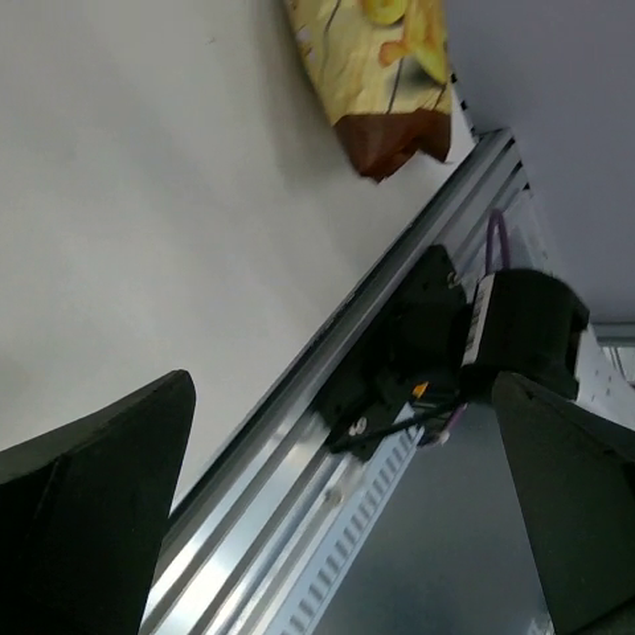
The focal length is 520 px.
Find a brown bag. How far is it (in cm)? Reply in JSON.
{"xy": [373, 53], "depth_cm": 30.1}
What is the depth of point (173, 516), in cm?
28.0
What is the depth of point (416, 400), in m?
0.41
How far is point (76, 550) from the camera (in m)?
0.09
